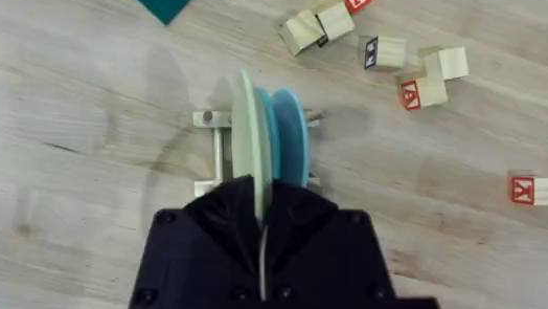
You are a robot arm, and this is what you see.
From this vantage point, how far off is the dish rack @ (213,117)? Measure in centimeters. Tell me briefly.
In this image, the depth of the dish rack @ (213,117) is roughly 38 centimeters.
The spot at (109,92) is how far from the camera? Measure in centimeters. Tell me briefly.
Seen from the camera, the spot at (109,92) lies at a depth of 37 centimeters.
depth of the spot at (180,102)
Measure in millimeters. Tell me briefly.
In this image, the depth of the spot at (180,102) is roughly 378 millimeters.
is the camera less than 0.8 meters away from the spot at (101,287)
Yes
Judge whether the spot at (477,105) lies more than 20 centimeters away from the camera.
Yes
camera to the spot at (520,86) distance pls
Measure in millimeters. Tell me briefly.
In this image, the depth of the spot at (520,86) is roughly 450 millimeters.
